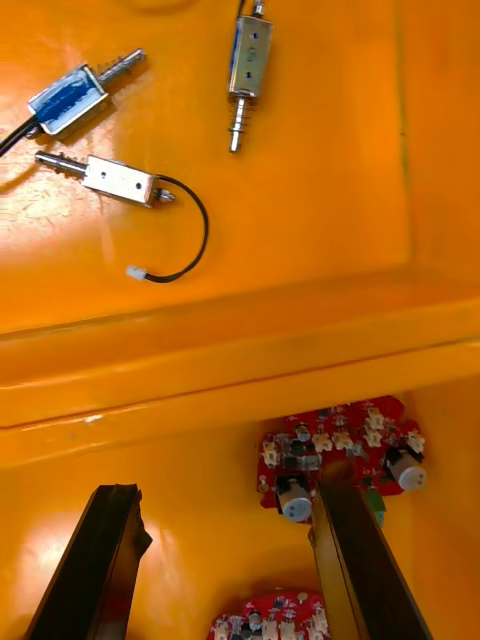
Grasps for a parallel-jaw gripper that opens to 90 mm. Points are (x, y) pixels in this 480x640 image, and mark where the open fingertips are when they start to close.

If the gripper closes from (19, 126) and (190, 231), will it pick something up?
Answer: No

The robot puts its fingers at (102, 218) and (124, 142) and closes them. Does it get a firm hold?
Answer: Yes

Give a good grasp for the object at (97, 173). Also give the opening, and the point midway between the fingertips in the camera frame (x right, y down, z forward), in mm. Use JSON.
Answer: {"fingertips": [[99, 219], [120, 138]], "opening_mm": 37, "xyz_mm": [-54, -59, 176]}

